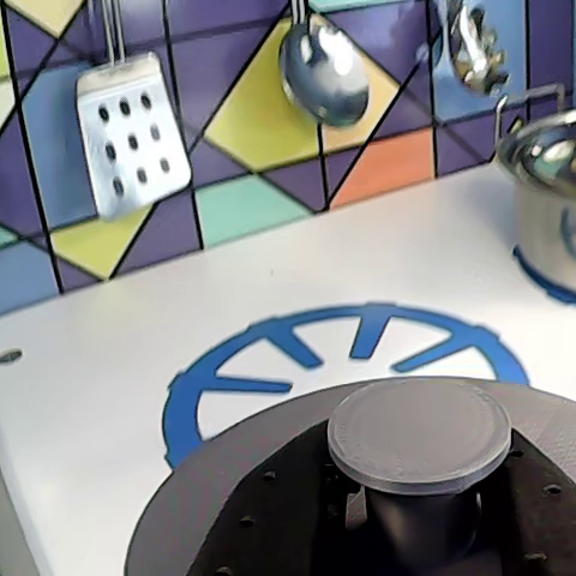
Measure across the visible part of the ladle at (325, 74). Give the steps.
Actual size ≈ 4.3 cm
Endpoints: (283, 38), (366, 108)
Apparent size = √((366 - 283)² + (108 - 38)²) = 109 px
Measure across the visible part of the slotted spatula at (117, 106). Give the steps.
Actual size ≈ 3.4 cm
Endpoints: (78, 118), (166, 92)
Apparent size = √((166 - 78)² + (118 - 92)²) = 92 px
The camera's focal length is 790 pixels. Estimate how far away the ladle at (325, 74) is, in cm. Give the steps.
Depth = focal length × actual size / apparent size = 790 × 4.3 / 109 = 31.2 cm
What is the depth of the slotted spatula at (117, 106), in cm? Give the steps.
Depth = focal length × actual size / apparent size = 790 × 3.4 / 92 = 29.2 cm
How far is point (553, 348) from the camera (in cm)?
23.0
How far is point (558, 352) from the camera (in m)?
0.23
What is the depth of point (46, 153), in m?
0.28
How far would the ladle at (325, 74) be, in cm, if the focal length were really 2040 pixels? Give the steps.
Depth = focal length × actual size / apparent size = 2040 × 4.3 / 109 = 80.5 cm
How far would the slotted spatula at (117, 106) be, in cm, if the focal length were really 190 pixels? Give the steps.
Depth = focal length × actual size / apparent size = 190 × 3.4 / 92 = 7.0 cm
